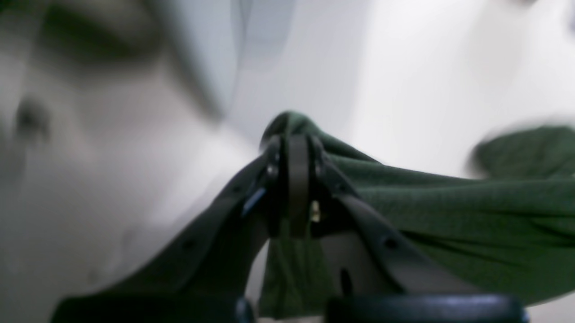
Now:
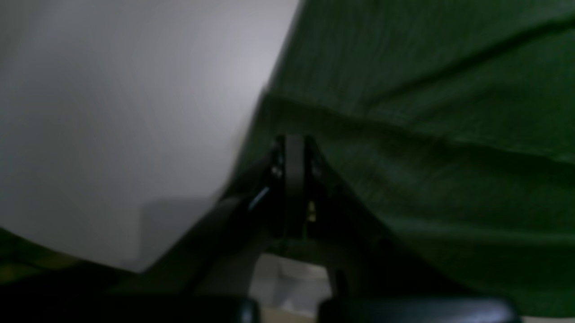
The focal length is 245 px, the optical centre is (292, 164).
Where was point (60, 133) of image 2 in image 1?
out of view
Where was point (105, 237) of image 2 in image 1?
out of view
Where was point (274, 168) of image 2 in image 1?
on the gripper
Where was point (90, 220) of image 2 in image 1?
out of view
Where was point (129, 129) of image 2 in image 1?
out of view
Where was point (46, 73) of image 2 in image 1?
out of view
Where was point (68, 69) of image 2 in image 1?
out of view
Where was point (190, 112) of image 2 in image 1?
out of view
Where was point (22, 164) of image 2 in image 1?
out of view
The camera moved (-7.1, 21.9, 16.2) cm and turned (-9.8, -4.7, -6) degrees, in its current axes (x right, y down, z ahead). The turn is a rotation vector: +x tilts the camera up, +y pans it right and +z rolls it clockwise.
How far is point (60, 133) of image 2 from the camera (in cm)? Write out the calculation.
Match in image 1: out of view, so can't triangulate
Estimated depth ≈ 17.0 cm
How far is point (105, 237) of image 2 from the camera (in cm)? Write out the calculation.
Match in image 1: out of view, so can't triangulate
Estimated depth ≈ 16.4 cm
